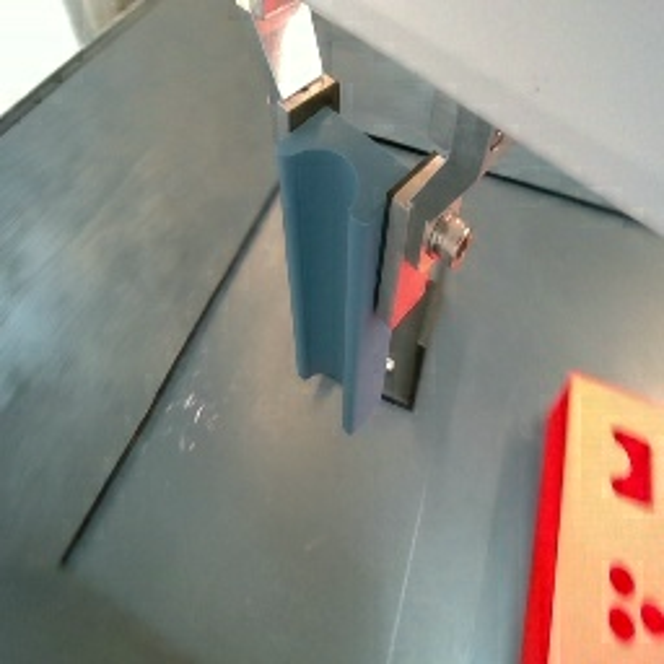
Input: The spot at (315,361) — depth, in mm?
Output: Roughly 197 millimeters
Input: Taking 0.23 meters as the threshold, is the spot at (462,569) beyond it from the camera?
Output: Yes
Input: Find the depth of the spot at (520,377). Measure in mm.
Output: Roughly 382 millimeters
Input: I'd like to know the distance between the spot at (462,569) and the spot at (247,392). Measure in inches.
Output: Roughly 8.5 inches
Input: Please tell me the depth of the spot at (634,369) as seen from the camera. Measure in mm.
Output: Roughly 382 millimeters
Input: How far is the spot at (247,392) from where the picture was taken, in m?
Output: Roughly 0.386 meters
